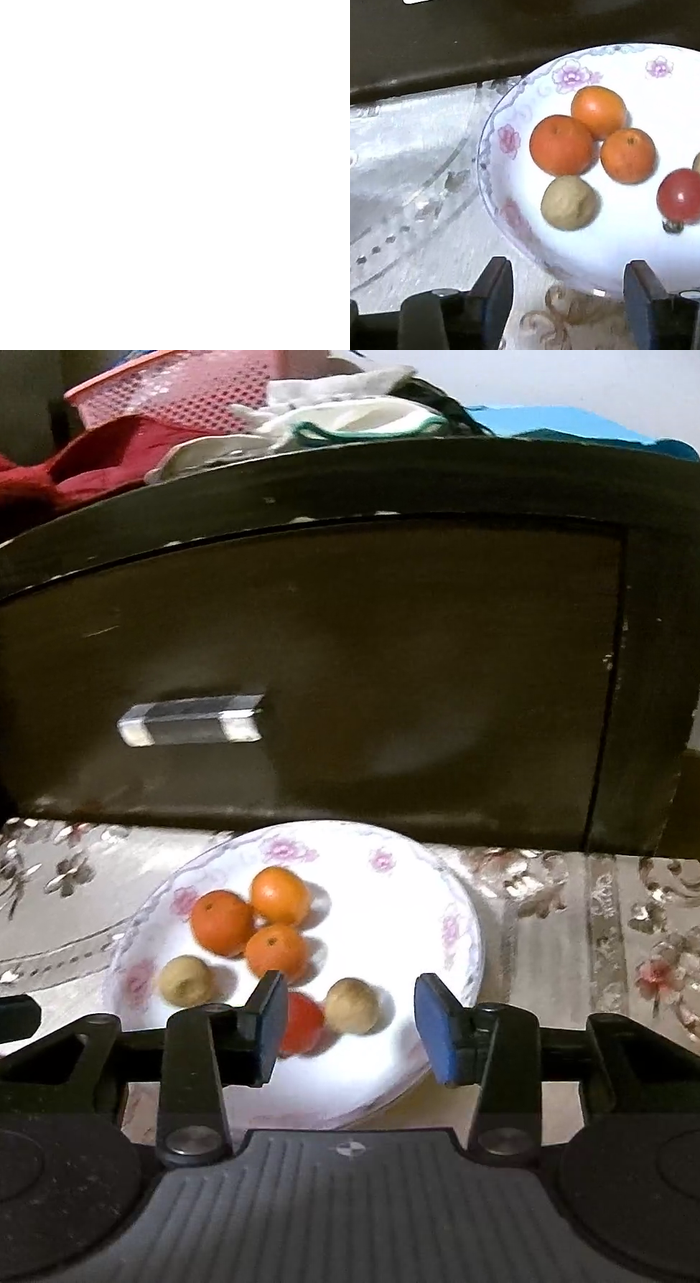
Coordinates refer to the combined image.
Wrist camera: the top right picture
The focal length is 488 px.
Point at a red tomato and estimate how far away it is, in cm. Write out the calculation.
Position in the image: (683, 196)
Endpoints: (677, 223), (690, 169)
Size in the image = √((690 − 677)² + (223 − 169)²) = 56 px
Physical size ≈ 2.8 cm
Distance from the camera = focal length × physical size / size in the image = 488 × 2.8 / 56 = 24.4 cm
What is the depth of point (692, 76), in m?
0.305
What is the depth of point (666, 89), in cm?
31.0
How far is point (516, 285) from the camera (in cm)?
23.9
